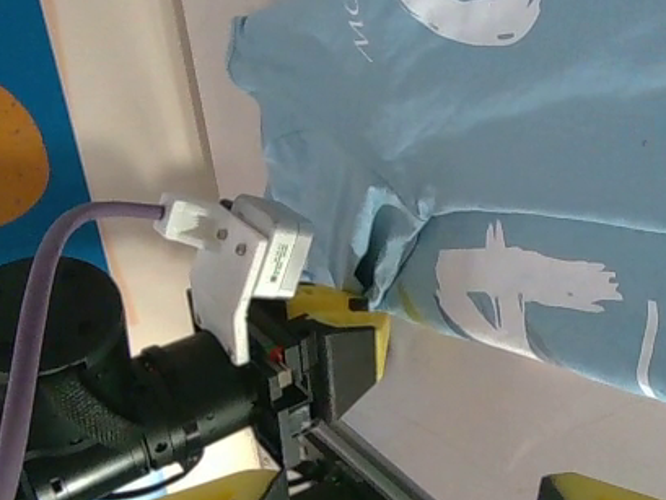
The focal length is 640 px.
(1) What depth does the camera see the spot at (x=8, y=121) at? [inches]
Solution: It's 27.5 inches away.
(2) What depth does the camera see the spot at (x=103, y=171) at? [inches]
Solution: It's 29.3 inches away.
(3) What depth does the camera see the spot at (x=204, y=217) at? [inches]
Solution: It's 12.4 inches away.
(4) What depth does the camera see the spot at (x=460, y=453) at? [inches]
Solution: It's 15.1 inches away.
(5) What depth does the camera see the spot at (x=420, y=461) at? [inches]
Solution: It's 17.3 inches away.
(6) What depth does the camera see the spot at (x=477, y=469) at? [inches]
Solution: It's 14.5 inches away.
